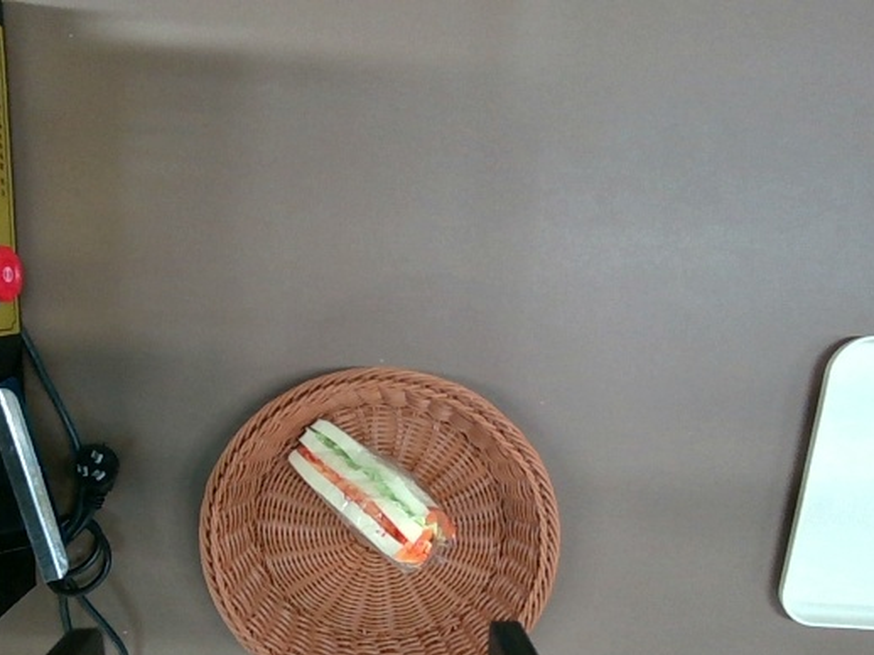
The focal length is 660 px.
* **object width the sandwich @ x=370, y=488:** 5.3 cm
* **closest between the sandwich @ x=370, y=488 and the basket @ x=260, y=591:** the sandwich
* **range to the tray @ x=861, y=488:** 56.9 cm
